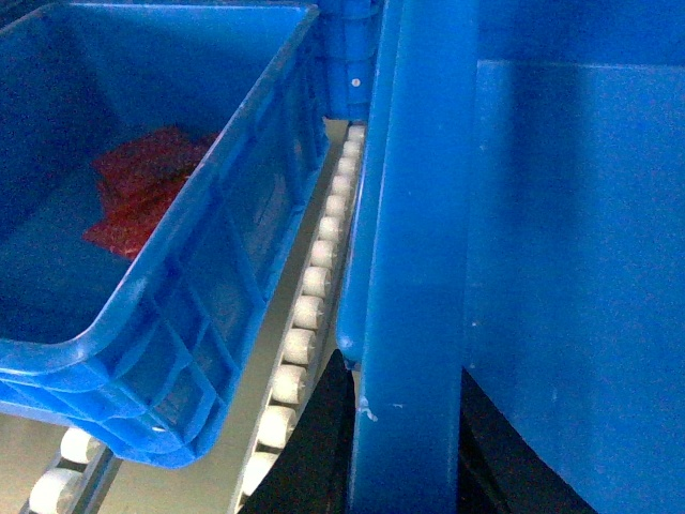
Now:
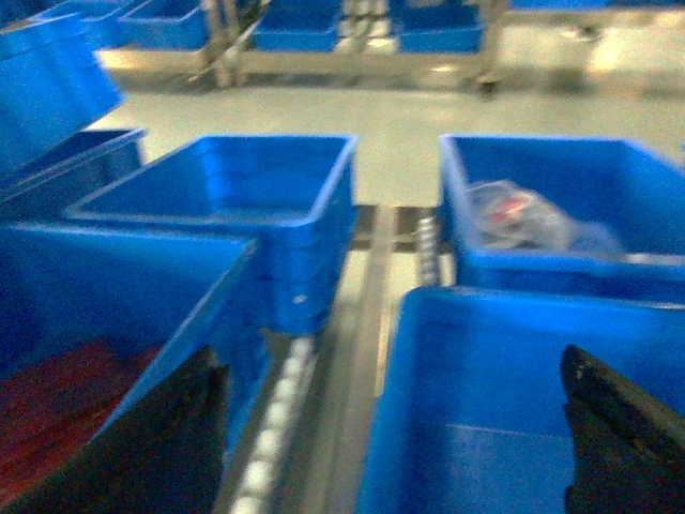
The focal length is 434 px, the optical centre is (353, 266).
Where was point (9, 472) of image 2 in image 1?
[121, 215]
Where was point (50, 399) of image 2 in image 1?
[139, 165]
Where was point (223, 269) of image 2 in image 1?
[283, 40]
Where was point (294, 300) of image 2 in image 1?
[350, 83]
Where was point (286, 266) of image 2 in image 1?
[343, 43]
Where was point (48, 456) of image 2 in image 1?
[149, 205]
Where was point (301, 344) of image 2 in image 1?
[357, 129]
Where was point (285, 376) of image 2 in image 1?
[342, 156]
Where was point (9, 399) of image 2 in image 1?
[103, 167]
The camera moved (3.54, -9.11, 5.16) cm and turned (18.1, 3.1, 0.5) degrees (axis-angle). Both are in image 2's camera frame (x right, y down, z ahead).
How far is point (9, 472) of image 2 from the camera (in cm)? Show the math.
Match in image 1: (121, 215)
Lens distortion: small
Without the rotation = (121, 215) rotated by (-18.1, -3.1, -0.5) degrees = (86, 356)
Parallax in y = 356 - 472 = -116 px
Pixels from centre = 356 - 266 = 90 px
Depth = (focal length * move down - pixels from centre * move ahead) / parallax = (434 * (-9.11) - 90 * 5.16) / (-116) = (-3953.74 - 464.4) / (-116) = -4418.14 / (-116) = 38.1 cm
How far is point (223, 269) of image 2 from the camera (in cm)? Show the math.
Match in image 1: (283, 40)
Lens distortion: small
Without the rotation = (283, 40) rotated by (-18.1, -3.1, -0.5) degrees = (266, 193)
Parallax in y = 193 - 269 = -76 px
Pixels from centre = 193 - 266 = -73 px
Depth = (focal length * move down - pixels from centre * move ahead) / parallax = (434 * (-9.11) - (-73) * 5.16) / (-76) = (-3953.74 - (-376.68)) / (-76) = -3577.06 / (-76) = 47.1 cm
